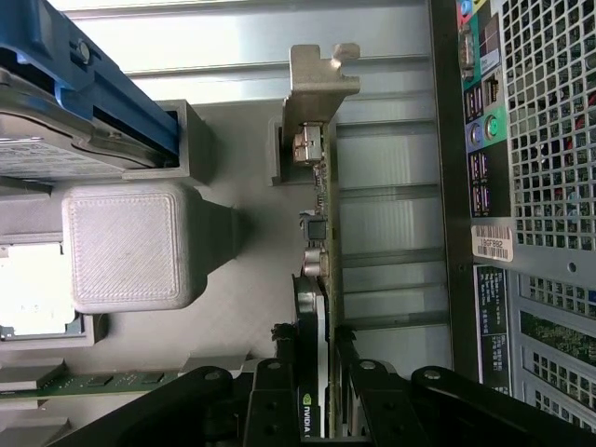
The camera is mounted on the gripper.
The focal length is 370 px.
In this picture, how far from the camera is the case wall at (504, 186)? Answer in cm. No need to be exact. 18 centimeters from the camera.
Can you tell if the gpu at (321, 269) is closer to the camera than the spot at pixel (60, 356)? Yes
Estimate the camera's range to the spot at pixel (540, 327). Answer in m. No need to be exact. The camera is 0.19 meters from the spot at pixel (540, 327).
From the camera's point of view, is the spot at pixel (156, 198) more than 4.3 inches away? No
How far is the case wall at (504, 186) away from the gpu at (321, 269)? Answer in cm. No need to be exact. 10 centimeters
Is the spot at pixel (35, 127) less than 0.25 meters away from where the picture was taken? Yes
